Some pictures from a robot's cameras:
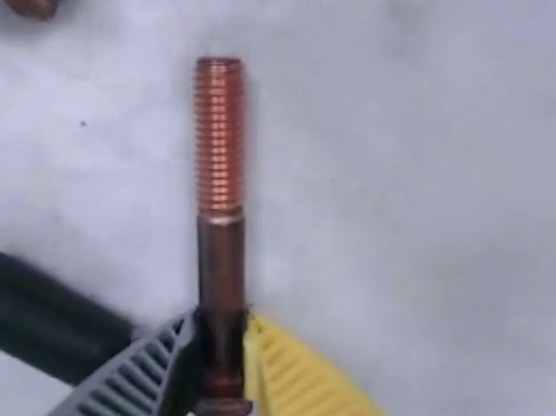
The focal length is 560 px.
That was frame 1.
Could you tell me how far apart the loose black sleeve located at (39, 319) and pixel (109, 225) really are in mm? Approx. 24 millimeters.
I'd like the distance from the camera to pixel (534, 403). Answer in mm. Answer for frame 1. Approx. 134 millimeters.
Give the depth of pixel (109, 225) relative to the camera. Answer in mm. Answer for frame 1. Approx. 121 millimeters.
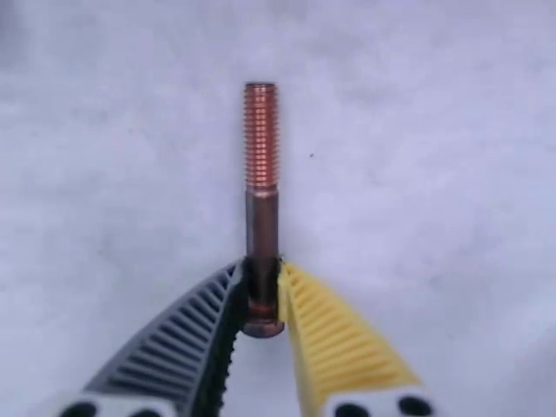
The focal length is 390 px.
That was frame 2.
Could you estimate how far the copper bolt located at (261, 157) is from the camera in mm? Approx. 116 millimeters.
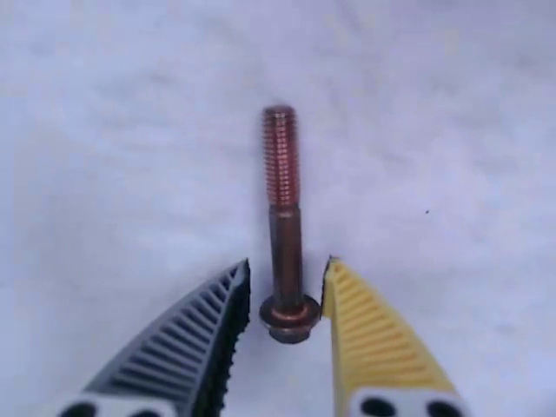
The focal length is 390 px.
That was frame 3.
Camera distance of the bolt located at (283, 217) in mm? Approx. 115 millimeters.
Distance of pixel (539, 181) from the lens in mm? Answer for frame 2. Approx. 124 millimeters.
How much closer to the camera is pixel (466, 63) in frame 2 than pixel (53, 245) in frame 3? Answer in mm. 26 millimeters.
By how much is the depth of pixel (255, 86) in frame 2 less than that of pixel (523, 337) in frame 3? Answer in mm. 42 millimeters.
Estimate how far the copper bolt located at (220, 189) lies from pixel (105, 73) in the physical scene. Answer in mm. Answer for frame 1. Approx. 32 millimeters.
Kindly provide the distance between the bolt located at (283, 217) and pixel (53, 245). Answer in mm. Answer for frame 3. Approx. 84 millimeters.
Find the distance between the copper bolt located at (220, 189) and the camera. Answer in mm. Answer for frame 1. Approx. 110 millimeters.
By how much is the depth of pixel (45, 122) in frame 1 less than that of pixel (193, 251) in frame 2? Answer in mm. 28 millimeters.
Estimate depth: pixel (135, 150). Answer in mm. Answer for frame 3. Approx. 125 millimeters.
